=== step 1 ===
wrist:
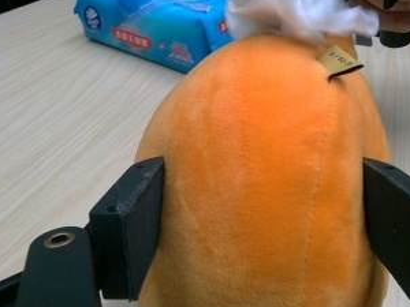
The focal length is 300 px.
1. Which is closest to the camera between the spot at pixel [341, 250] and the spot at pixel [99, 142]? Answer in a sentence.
The spot at pixel [341, 250] is the nearer one.
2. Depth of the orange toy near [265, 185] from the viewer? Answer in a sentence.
It's roughly 78 millimeters from the lens.
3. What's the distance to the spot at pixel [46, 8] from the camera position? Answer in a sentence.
That's 490 millimeters.
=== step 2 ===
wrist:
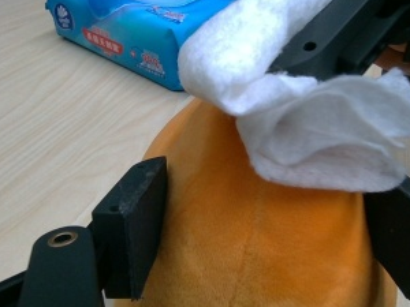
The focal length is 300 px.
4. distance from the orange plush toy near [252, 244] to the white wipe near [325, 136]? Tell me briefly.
Close to 30 millimeters.
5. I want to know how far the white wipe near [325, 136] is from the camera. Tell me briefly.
About 59 millimeters from the camera.
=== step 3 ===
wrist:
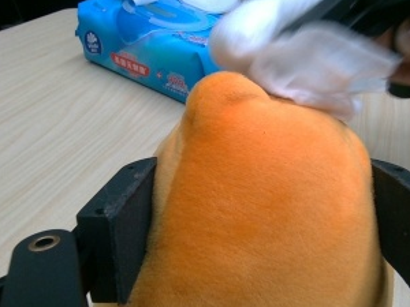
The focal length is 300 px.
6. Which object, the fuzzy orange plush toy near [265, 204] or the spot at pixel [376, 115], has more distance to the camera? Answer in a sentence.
The farther one is the spot at pixel [376, 115].
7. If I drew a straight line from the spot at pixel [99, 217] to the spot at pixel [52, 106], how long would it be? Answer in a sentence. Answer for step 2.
My estimate is 247 millimeters.
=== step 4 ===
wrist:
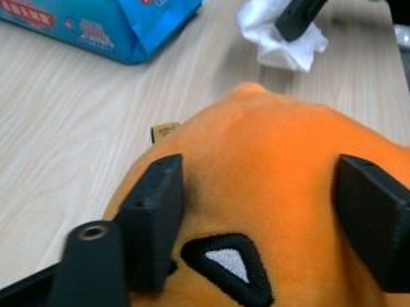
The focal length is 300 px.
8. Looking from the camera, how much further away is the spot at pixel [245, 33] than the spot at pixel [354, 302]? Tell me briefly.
Around 126 millimeters deeper.
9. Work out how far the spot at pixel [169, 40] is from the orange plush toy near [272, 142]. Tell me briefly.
Around 211 millimeters, point to point.
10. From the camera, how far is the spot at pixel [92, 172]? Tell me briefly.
201 millimeters, roughly.
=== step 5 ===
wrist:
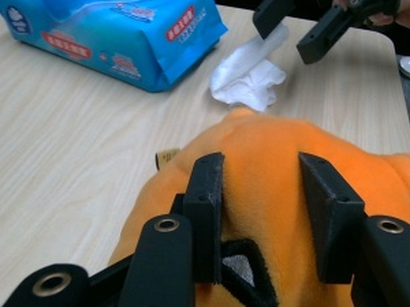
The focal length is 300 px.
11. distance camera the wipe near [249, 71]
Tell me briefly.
269 millimeters or so.
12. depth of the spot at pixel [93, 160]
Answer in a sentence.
The spot at pixel [93, 160] sits about 241 millimeters away.
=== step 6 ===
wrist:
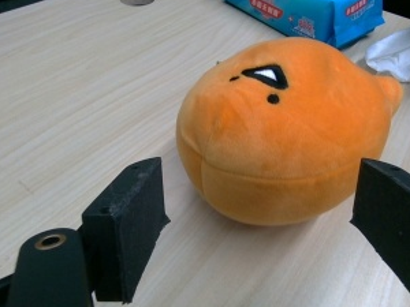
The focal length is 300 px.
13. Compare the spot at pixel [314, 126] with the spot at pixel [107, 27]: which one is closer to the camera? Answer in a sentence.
The nearer one is the spot at pixel [314, 126].
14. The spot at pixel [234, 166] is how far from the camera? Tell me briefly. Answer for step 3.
Around 77 millimeters.
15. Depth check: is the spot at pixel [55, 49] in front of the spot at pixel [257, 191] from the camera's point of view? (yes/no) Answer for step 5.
no
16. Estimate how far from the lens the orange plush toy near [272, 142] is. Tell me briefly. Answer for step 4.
Approximately 108 millimeters.
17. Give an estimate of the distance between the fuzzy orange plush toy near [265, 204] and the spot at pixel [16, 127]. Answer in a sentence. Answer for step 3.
It comes to 296 millimeters.
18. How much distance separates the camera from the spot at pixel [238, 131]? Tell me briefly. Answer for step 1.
Depth: 84 millimeters.
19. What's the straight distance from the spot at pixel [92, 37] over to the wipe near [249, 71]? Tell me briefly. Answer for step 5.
Just about 143 millimeters.
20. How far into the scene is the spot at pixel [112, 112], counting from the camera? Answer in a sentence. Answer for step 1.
It's about 279 millimeters away.
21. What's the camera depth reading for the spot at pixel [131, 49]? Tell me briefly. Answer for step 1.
Close to 351 millimeters.
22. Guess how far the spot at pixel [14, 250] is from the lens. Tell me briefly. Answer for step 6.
200 millimeters.
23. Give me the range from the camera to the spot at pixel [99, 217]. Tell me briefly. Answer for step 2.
Somewhere near 69 millimeters.
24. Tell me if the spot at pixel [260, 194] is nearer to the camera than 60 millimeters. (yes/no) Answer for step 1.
no
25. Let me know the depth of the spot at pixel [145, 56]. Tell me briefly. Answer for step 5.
260 millimeters.
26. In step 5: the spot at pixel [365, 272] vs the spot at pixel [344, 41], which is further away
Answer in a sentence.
It would be the spot at pixel [344, 41].
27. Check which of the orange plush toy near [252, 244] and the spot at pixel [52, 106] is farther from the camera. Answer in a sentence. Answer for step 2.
The more distant is the spot at pixel [52, 106].
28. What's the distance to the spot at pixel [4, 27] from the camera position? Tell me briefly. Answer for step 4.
292 millimeters or so.
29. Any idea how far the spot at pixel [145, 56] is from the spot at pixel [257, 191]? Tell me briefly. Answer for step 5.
203 millimeters
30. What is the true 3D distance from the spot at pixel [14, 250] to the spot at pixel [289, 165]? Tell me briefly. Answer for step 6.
About 182 millimeters apart.
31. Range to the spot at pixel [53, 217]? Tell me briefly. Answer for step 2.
About 199 millimeters.
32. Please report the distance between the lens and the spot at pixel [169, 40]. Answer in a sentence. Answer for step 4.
The camera is 283 millimeters from the spot at pixel [169, 40].
